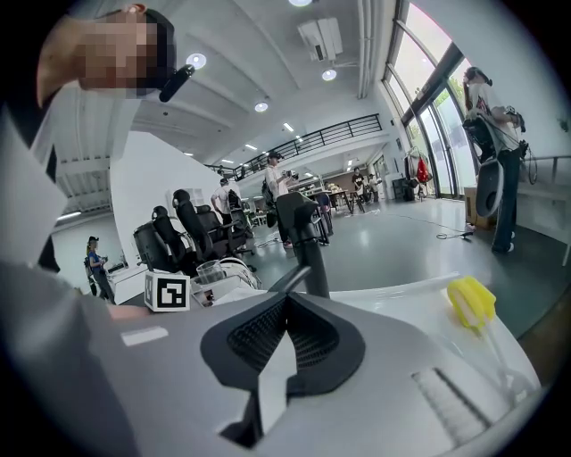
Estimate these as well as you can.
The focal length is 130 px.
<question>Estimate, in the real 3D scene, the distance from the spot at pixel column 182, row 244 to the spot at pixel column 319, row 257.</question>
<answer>1.83 metres</answer>
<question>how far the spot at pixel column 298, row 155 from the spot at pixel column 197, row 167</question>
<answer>3.94 metres</answer>
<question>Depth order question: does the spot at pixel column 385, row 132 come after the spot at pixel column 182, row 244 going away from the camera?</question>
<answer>yes</answer>
